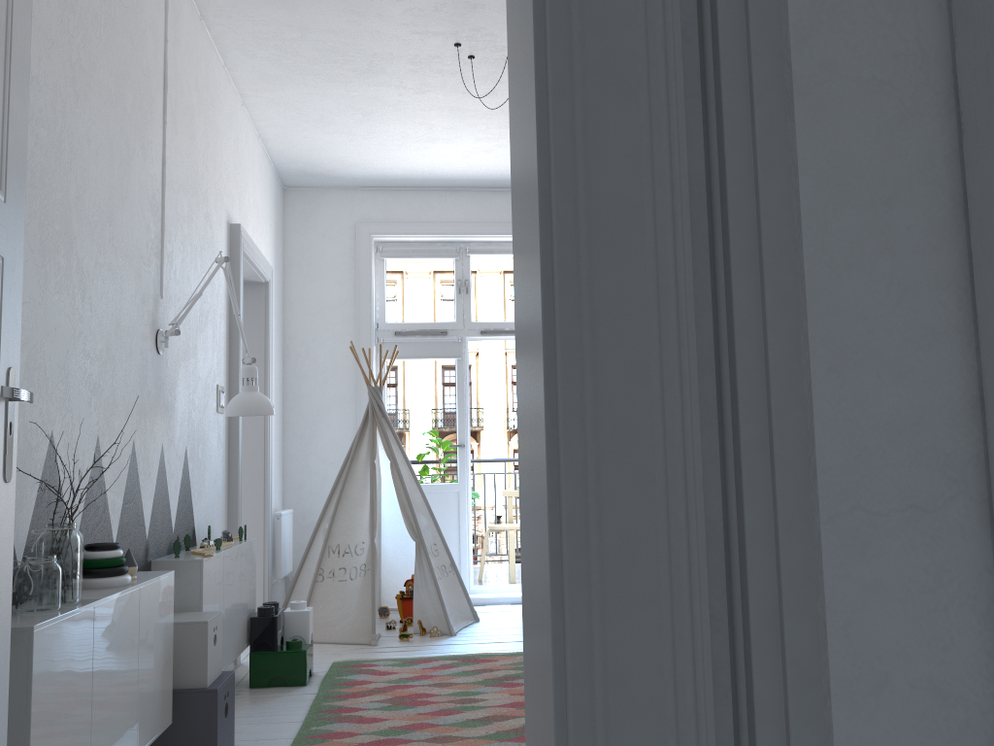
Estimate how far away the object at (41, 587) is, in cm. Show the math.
Opposite edges: (36, 557), (36, 611)
Real span ≈ 11.9 cm
Apparent span = 611 - 557 = 54 px
Focal length ≈ 860 px
Distance from the camera = focal length * real span / apparent span = 860 * 11.9 / 54 = 189.5 cm
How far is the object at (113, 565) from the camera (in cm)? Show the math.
Opposite edges: (83, 566), (138, 566)
Real span ≈ 15.0 cm
Apparent span = 138 - 83 = 55 px
Distance from the camera = focal length * real span / apparent span = 860 * 15.0 / 55 = 234.5 cm
